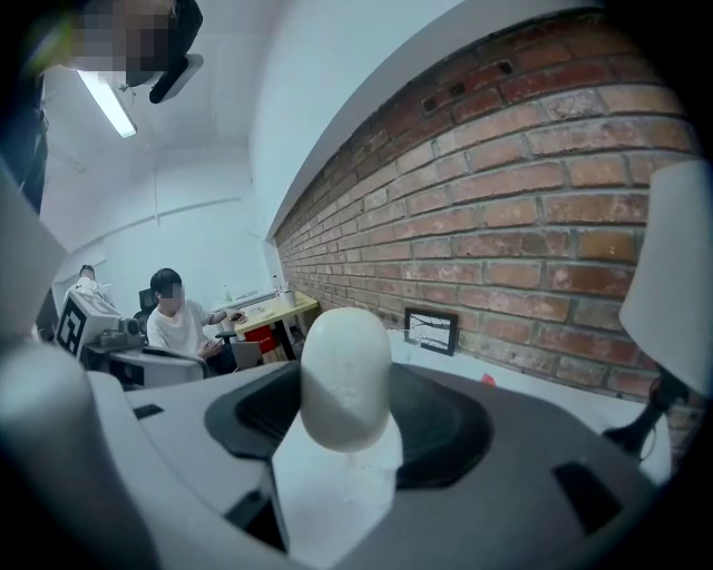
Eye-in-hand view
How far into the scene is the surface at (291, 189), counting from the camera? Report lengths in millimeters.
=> Approx. 771mm
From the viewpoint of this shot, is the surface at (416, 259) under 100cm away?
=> Yes
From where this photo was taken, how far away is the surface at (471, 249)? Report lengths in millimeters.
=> Approx. 315mm
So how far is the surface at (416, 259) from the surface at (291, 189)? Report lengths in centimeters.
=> Approx. 72.0cm
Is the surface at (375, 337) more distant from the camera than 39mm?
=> Yes
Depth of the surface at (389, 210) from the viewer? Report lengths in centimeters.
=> Approx. 47.6cm
